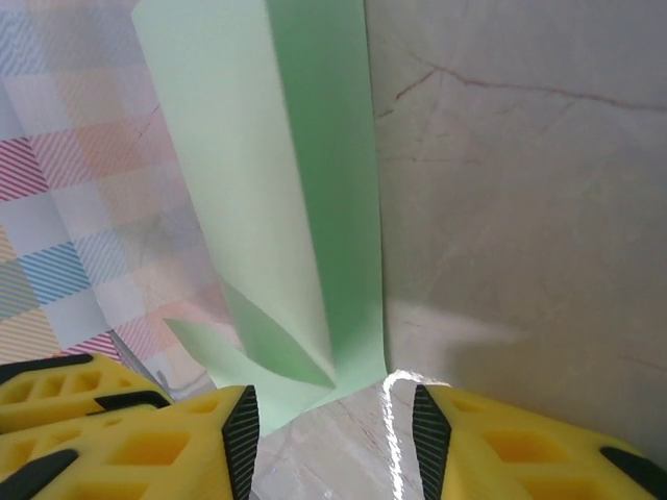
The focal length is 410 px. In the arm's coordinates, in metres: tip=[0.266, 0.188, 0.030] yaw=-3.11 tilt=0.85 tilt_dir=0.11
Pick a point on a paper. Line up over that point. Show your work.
Paper: pixel (281, 198)
Spot straight below the gripper: (399, 358)
Gap right in the image ~ -0.030 m
Gap up in the image ~ 0.039 m
Image right, in the arm's axes = (cos(yaw), sin(yaw)) = (cos(-3.11), sin(-3.11)) = (-1.000, -0.032)
Image up, in the arm's axes = (-sin(yaw), cos(yaw)) = (0.032, -1.000)
Move = gap right * image right + gap up * image up = -0.030 * (-1.000, -0.032) + 0.039 * (0.032, -1.000) = (0.031, -0.038) m
New position = tip + move = (0.266, 0.188) + (0.031, -0.038) = (0.297, 0.150) m
Length of the move = sqrt(0.031**2 + (-0.038)**2) = 0.049 m
Lined up before the move (within 0.02 m)? 0.049 >= 0.02, so no
